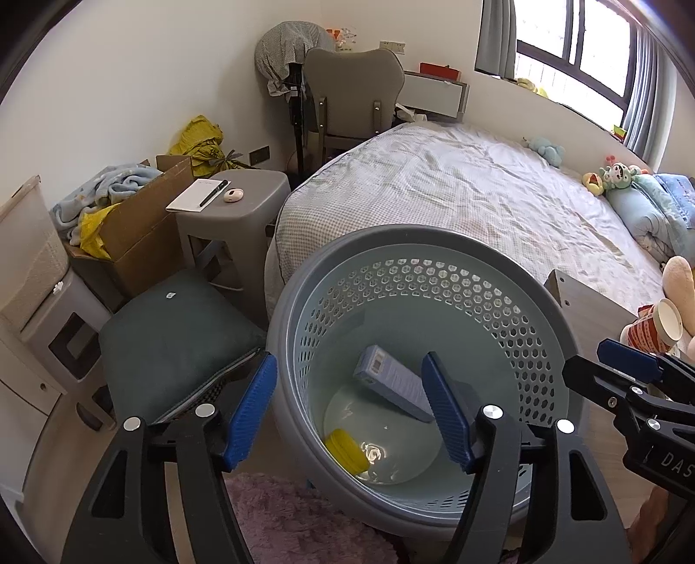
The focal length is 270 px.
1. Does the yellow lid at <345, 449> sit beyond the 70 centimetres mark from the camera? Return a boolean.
False
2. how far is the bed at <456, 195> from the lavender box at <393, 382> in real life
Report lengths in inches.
I'd say 18.3 inches.
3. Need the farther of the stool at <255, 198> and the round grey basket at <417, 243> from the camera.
The stool is further away.
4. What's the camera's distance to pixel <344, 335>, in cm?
Maybe 31.0 centimetres.
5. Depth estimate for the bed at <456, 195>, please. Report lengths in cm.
Approximately 57.4 centimetres.
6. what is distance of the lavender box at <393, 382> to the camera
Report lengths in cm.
The camera is 36.5 centimetres from the lavender box at <393, 382>.
